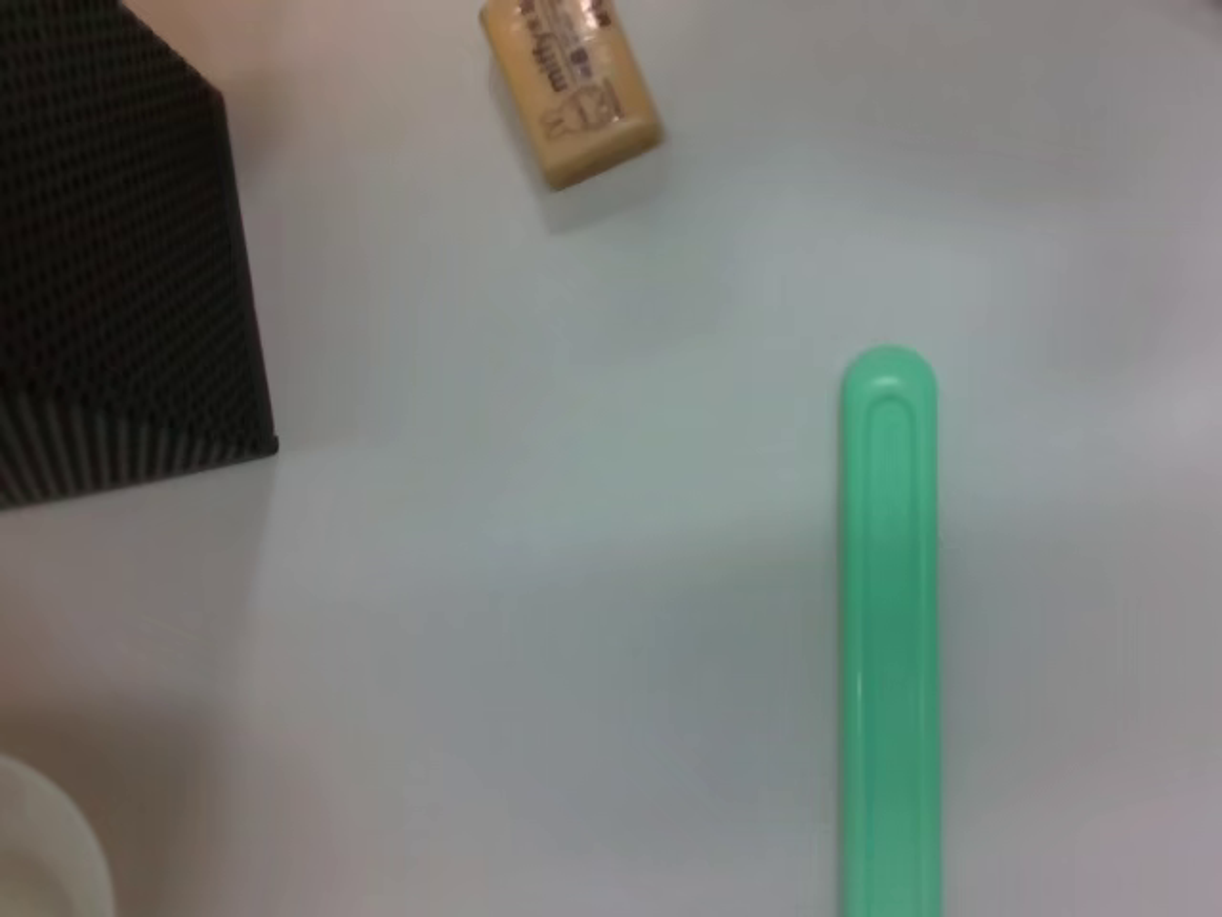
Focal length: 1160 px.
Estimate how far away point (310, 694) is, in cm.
20.9
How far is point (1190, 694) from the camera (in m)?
0.188
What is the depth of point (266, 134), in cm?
22.0
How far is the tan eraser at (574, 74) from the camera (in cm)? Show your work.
True size ≈ 2.1 cm
Endpoints: (515, 98), (631, 51)
Size in the image = sqrt((631 - 515)^2 + (98 - 51)^2) = 125 px
Depth = focal length * true size / size in the image = 1160 * 2.1 / 125 = 19.5 cm
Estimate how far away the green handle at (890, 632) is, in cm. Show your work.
True size ≈ 1.5 cm
Endpoints: (843, 632), (936, 632)
Size in the image = 936 - 843 = 93 px
Depth = focal length * true size / size in the image = 1160 * 1.5 / 93 = 18.7 cm
